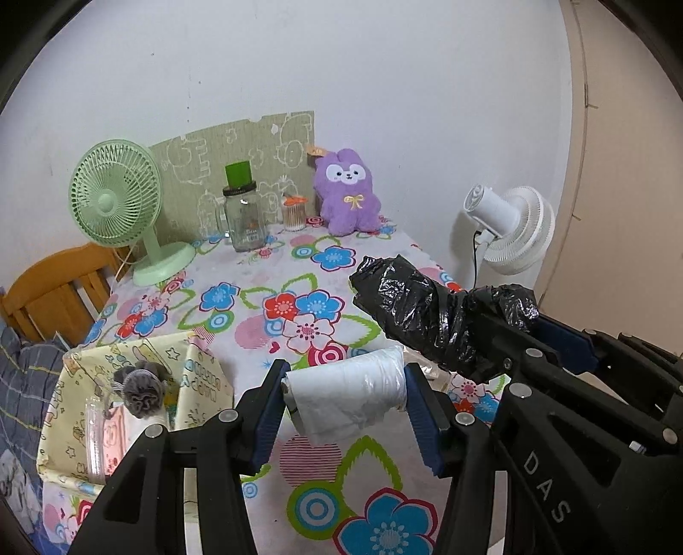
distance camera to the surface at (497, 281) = 1074 millimeters
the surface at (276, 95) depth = 462 millimeters
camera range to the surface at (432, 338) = 126 millimeters
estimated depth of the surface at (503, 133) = 635 millimeters
